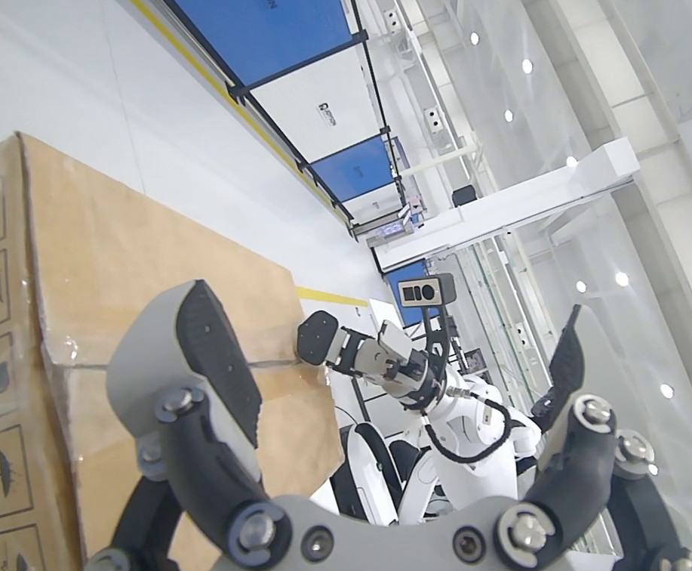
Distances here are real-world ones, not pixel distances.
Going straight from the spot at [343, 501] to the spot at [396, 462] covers 0.58m.
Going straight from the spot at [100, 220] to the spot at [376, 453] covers 2.17m.
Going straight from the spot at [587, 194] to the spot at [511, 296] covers 3.01m.
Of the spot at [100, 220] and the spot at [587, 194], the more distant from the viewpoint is the spot at [587, 194].
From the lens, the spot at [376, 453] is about 2.09m away.
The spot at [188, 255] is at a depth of 0.28m.
